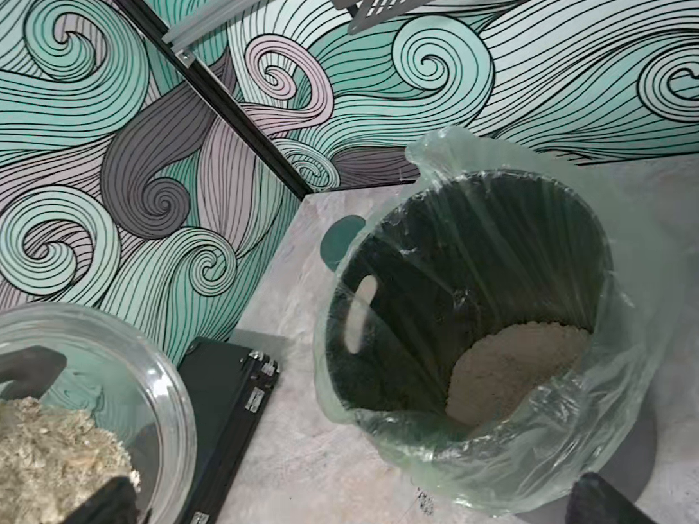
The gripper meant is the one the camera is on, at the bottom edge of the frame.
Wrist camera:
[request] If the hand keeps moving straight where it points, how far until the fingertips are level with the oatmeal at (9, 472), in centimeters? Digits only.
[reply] 3.4
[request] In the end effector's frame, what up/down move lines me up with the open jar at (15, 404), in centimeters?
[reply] 2.8 down
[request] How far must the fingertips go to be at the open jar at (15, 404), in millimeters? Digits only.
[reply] 133
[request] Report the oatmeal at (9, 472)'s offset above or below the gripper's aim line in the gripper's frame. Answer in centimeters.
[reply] 3.7 down
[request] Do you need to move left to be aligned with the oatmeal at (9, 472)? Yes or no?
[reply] Yes
